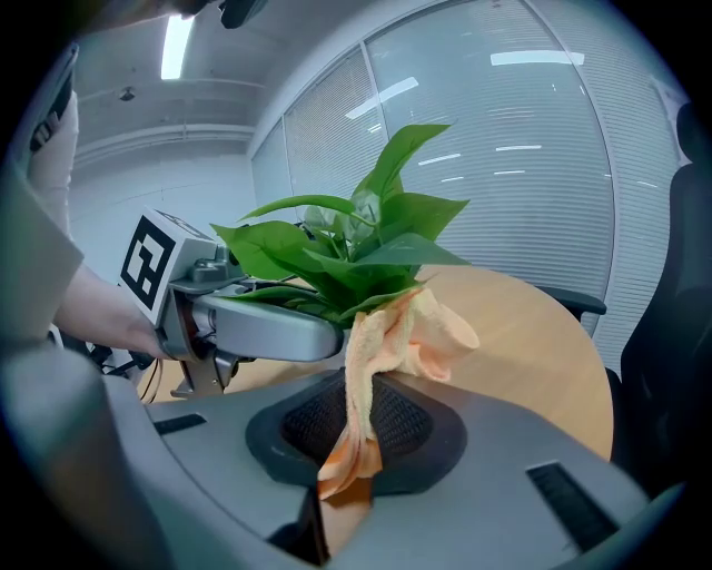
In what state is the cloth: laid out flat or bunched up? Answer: Bunched up and hanging.
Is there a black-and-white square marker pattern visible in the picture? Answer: Yes, there is.
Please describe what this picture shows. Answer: A gripper device is holding a pale orange cloth in front of a leafy green plant at a round wooden table, in a room with glass partitions and blinds.
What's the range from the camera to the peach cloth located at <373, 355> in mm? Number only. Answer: 99
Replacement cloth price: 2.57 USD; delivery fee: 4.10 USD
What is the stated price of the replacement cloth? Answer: The replacement cloth is priced at 2.57 USD.
